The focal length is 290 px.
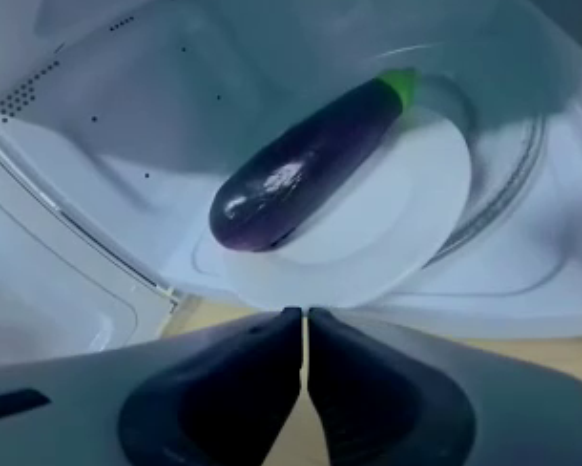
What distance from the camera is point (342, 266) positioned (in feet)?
0.510

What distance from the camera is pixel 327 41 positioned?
0.832 feet

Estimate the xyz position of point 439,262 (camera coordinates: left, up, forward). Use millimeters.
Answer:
(-67, -15, 124)

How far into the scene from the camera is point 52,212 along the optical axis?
17.1 centimetres

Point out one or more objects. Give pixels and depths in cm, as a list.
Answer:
- eggplant [304, 169]: 14.8 cm

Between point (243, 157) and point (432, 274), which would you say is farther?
point (243, 157)

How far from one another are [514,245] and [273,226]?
4.60 inches

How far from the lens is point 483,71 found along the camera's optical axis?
0.164 metres

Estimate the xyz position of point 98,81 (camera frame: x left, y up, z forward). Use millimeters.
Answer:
(156, 112, 184)

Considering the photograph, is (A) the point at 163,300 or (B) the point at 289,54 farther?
(B) the point at 289,54

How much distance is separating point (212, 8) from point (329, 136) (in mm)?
237

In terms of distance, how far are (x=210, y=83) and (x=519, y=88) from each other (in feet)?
0.939

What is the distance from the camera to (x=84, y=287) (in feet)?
0.658

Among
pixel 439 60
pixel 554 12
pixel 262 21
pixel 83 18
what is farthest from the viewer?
pixel 262 21

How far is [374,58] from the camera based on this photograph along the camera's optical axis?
0.251m

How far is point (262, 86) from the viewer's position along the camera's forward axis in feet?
1.058

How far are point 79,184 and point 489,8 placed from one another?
0.364 metres

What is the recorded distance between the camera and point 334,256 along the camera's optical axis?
0.161 metres
